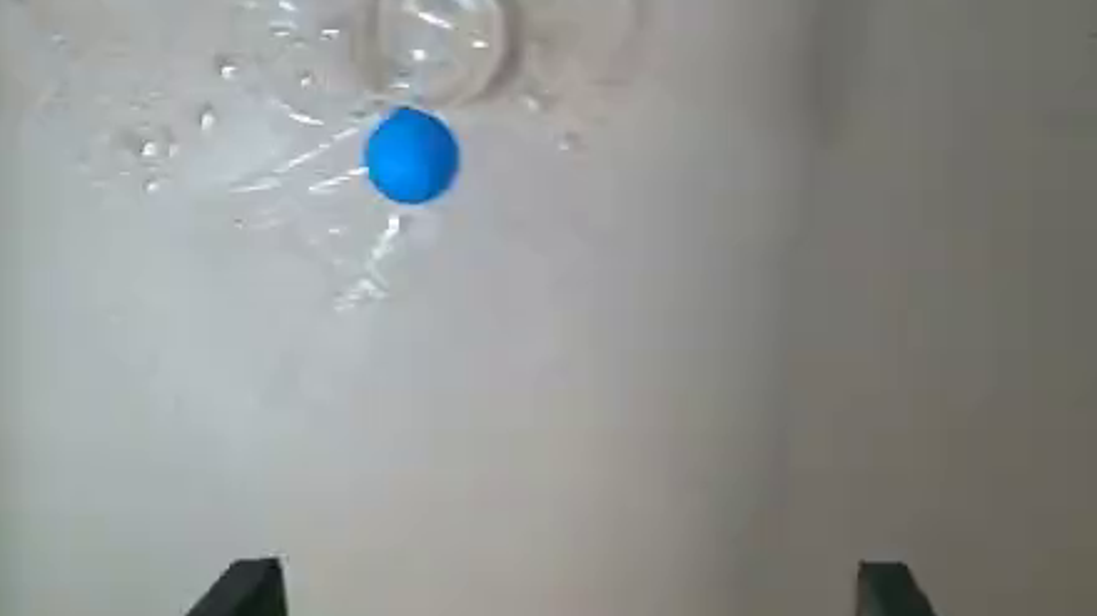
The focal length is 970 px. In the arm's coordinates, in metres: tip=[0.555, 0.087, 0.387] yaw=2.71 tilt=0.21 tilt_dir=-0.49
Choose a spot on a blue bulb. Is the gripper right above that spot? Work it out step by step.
Blue bulb: at (410, 155)
Where the gripper would land: (765, 263)
Gap right in the image ≈ -0.109 m
Gap up in the image ≈ 0.062 m
Image right, in the arm's axes = (cos(yaw), sin(yaw)) = (cos(2.71), sin(2.71)) = (-0.908, 0.418)
Image up, in the arm's axes = (-sin(yaw), cos(yaw)) = (-0.418, -0.908)
Move = gap right × image right + gap up × image up = -0.109 × (-0.908, 0.418) + 0.062 × (-0.418, -0.908) = (0.073, -0.102) m
New position = tip + move = (0.555, 0.087) + (0.073, -0.102) = (0.628, -0.015) m
Distance to move = √(0.073² + (-0.102)²) = 0.125 m
Lined up (within 0.02 m)? 0.125 ≥ 0.02, so no
